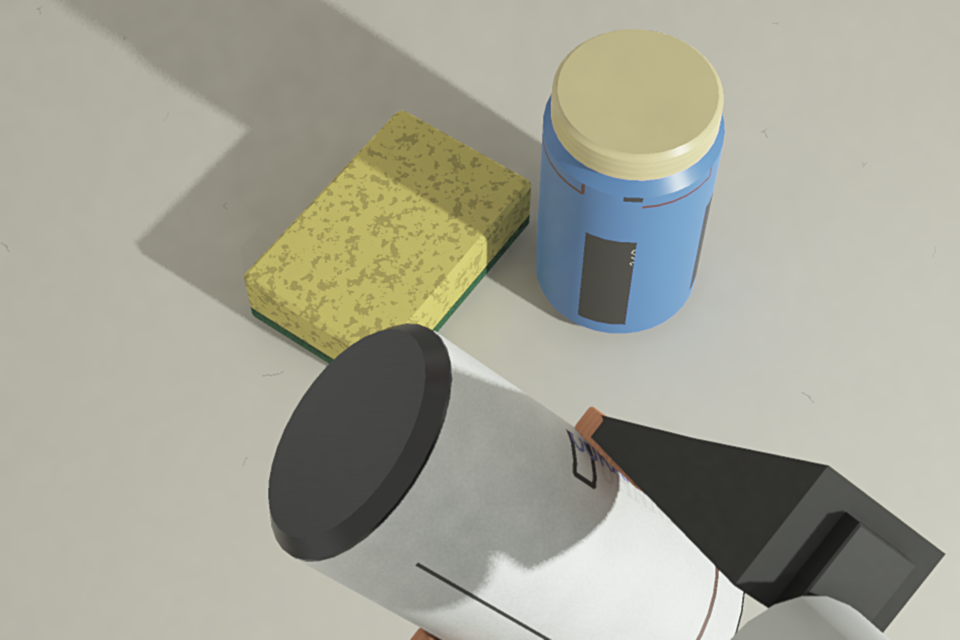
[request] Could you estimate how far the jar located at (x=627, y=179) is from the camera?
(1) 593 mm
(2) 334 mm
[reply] (1) 593 mm
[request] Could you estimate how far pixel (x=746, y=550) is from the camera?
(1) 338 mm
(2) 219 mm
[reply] (1) 338 mm
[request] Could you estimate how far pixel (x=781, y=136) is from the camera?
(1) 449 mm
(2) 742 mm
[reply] (2) 742 mm
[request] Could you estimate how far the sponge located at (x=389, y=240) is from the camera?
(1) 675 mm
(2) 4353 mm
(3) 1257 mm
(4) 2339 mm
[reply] (1) 675 mm
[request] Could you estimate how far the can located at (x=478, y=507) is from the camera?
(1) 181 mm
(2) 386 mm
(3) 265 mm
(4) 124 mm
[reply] (2) 386 mm
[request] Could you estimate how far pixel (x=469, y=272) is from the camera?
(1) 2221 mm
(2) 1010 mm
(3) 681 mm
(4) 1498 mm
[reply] (3) 681 mm
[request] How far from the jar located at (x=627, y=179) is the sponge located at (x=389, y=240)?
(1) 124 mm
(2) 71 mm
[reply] (1) 124 mm
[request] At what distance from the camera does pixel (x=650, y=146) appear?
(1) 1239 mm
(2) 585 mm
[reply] (2) 585 mm
